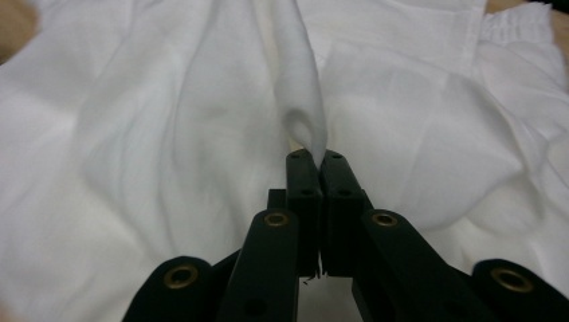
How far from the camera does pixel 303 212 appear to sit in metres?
0.077

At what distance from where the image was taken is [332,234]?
78 mm

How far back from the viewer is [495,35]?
9.75 inches

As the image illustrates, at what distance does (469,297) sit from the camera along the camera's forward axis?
0.161 feet

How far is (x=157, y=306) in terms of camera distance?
0.050 metres
